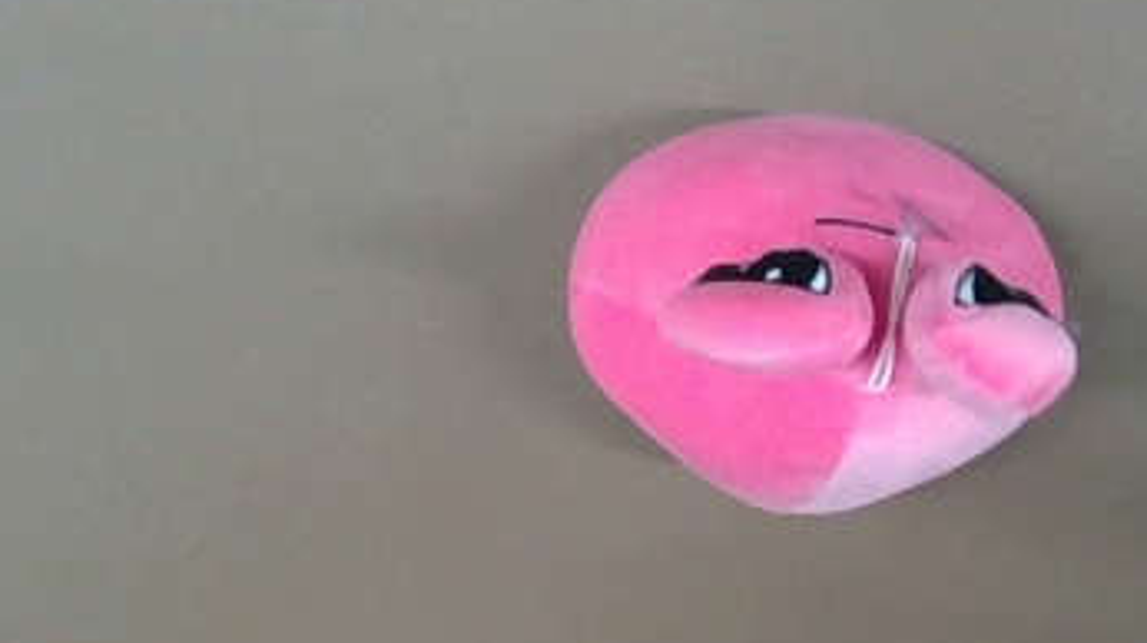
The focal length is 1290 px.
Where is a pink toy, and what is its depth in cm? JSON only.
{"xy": [807, 299], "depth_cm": 36.6}
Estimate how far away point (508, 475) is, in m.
0.578
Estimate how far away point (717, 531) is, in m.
0.578
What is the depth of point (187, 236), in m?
0.557
